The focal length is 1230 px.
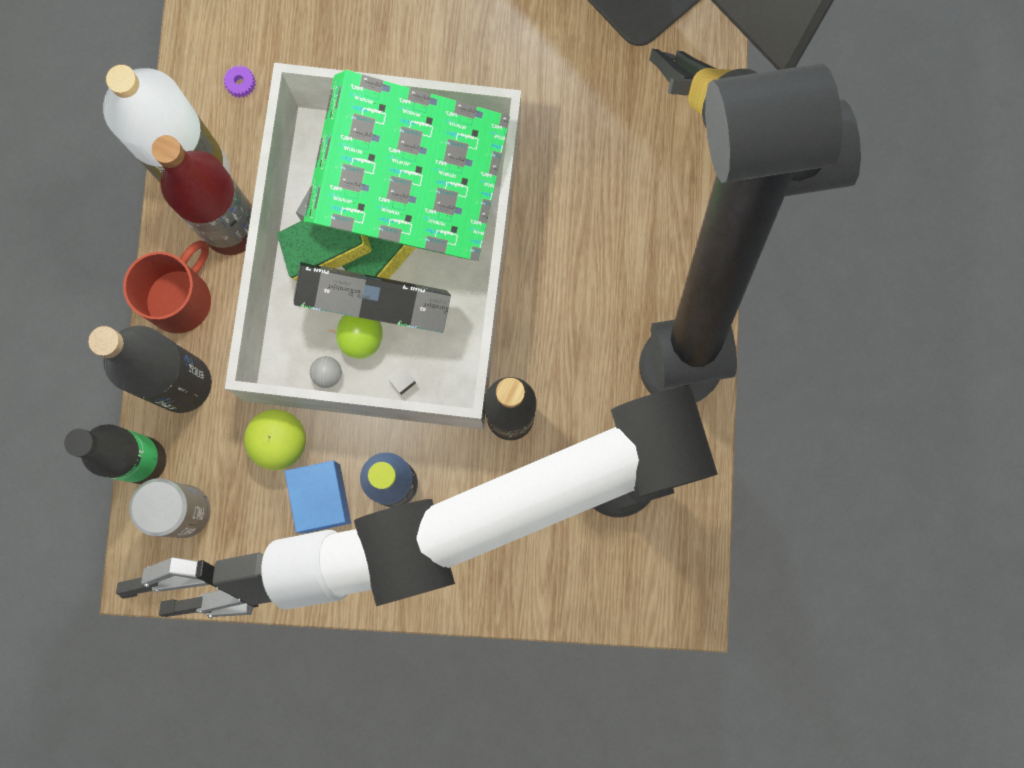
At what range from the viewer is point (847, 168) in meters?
1.07

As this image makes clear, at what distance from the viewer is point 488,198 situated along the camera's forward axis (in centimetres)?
144.6

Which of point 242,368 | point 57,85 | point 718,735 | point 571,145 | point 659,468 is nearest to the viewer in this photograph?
point 659,468

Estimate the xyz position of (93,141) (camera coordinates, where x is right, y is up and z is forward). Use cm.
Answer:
(-81.1, 47.0, 239.0)

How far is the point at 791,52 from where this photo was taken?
1.45 m

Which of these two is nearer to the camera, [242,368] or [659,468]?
[659,468]

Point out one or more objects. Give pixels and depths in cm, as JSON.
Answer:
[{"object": "sponge", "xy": [319, 246], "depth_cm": 147.0}, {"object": "can", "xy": [169, 509], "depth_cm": 141.0}]

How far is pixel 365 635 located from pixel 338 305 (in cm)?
97.8

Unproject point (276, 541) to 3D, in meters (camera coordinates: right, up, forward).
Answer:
(-0.215, -0.144, 1.128)

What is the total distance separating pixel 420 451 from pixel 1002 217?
1400mm

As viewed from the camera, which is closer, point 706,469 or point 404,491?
point 706,469

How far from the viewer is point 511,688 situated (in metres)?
2.24

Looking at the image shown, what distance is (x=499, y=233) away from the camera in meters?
1.46

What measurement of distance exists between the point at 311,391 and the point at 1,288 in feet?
3.91

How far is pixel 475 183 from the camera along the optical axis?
1438 mm

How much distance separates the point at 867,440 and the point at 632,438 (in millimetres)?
1399

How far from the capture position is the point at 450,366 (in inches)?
61.20

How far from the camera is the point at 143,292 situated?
154.6 centimetres
